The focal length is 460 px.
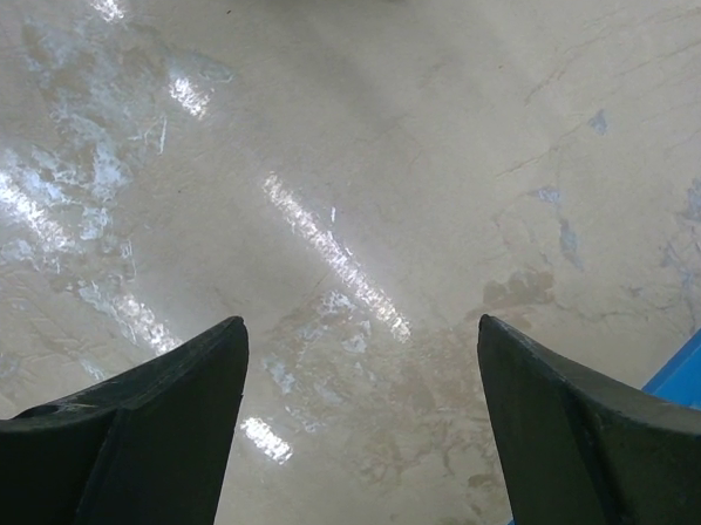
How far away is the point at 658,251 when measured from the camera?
0.355 meters

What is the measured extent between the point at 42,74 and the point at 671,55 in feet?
1.439

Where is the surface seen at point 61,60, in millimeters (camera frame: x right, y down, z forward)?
(-167, -117, 272)

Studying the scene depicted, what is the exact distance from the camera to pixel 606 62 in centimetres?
34.0

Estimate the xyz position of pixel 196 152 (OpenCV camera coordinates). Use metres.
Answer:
(-0.095, -0.067, 0.288)

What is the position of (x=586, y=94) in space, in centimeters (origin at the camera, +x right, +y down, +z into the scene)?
(17.6, -12.6, 33.8)

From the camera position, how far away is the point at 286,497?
0.306 m

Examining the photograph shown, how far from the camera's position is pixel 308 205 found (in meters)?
0.302

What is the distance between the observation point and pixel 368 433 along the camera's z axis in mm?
315

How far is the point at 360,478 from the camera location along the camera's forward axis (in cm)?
31.5

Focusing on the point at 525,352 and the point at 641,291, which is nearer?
the point at 525,352

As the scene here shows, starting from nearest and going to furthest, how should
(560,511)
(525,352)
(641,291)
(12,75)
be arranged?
(560,511) → (525,352) → (12,75) → (641,291)

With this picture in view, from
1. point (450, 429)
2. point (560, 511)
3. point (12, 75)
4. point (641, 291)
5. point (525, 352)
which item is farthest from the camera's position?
point (641, 291)

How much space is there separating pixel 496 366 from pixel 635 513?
0.064m

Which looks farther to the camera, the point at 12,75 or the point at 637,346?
the point at 637,346

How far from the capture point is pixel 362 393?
31.3 cm

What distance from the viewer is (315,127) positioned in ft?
0.989

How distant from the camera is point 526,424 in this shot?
102 millimetres

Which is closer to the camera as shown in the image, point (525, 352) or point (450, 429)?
point (525, 352)

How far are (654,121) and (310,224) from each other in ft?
0.923

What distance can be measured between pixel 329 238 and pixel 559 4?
24.1cm

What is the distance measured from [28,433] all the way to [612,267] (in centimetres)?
37.9

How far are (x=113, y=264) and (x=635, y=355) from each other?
1.259ft
